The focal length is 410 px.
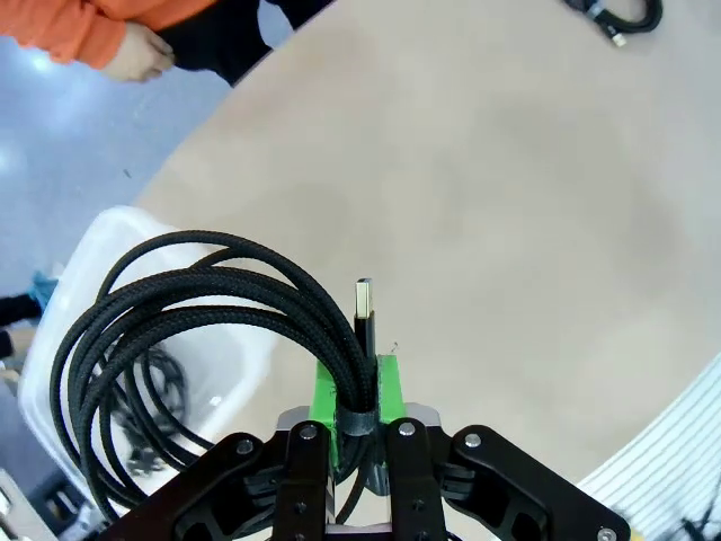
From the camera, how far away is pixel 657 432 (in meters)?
0.508

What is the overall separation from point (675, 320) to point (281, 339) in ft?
1.452

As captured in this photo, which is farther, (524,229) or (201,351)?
(201,351)

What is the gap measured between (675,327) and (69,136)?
2.126 meters

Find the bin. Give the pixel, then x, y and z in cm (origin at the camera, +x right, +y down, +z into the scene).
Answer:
(74, 272), at (-28.1, -0.6, 33.6)

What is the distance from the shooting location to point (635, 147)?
348mm

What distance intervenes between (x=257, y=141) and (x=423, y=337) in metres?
0.266

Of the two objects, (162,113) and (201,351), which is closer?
(201,351)

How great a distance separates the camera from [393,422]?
0.355 feet

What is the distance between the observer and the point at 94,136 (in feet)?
4.709

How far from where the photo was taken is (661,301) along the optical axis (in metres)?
0.360

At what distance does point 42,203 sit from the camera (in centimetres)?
151.5

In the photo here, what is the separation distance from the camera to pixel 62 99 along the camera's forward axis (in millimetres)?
1443

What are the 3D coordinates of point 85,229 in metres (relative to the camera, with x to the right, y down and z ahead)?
(-1.183, -0.209, 1.482)

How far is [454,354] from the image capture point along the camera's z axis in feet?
1.314

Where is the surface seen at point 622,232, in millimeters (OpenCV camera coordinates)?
(273, -47, 361)

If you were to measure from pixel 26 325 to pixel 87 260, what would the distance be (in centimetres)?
149.8
